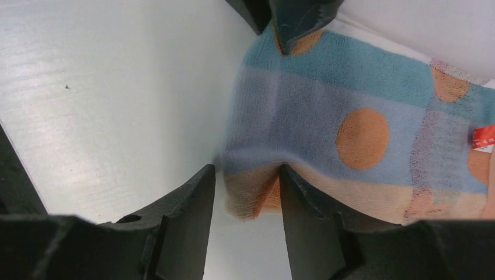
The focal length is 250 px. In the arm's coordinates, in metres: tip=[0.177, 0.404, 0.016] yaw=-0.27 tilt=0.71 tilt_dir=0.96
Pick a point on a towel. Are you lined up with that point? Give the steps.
Towel: at (355, 110)
Where the gripper would land if lowered straight down: (246, 168)
Gap right in the picture ≈ 0.074 m
Gap up in the picture ≈ 0.032 m
Picture right, in the arm's axes = (cos(yaw), sin(yaw)) = (cos(-0.27), sin(-0.27)) = (0.964, -0.267)
Picture up, in the arm's axes = (-sin(yaw), cos(yaw)) = (0.267, 0.964)
Move = gap right × picture right + gap up × picture up = 0.074 × (0.964, -0.267) + 0.032 × (0.267, 0.964) = (0.080, 0.011) m
New position = tip + move = (0.177, 0.404) + (0.080, 0.011) = (0.257, 0.415) m
Length of the move = √(0.080² + 0.011²) = 0.081 m
Lined up (within 0.02 m)? 0.081 ≥ 0.02, so no
